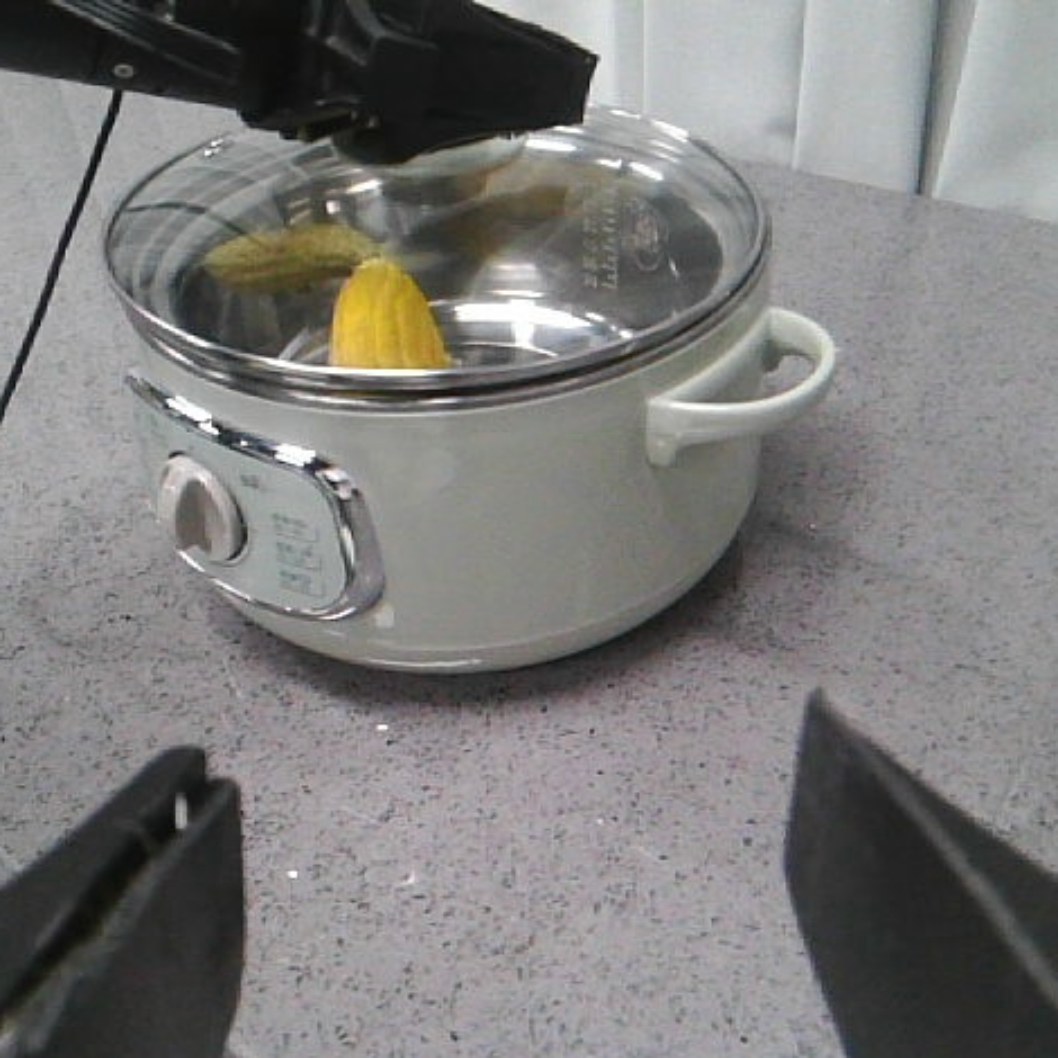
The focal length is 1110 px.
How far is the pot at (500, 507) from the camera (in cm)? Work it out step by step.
Physical span: about 22.9 cm
Edge pixels: (138, 417), (832, 369)
Span in the image = sqrt((832 - 138)^2 + (417 - 369)^2) = 696 px
Depth = focal length * physical span / span in the image = 1110 * 22.9 / 696 = 36.5 cm
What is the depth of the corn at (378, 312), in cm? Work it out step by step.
Physical span: about 4.0 cm
Edge pixels: (334, 312), (431, 312)
Span in the image = 431 - 334 = 97 px
Depth = focal length * physical span / span in the image = 1110 * 4.0 / 97 = 45.8 cm
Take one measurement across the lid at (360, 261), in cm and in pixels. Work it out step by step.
Physical span: about 22.7 cm
Edge pixels: (112, 277), (766, 235)
Span in the image = sqrt((766 - 112)^2 + (277 - 235)^2) = 655 px
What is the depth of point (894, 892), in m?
0.089
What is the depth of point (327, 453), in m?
0.336
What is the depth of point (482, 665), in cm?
38.9
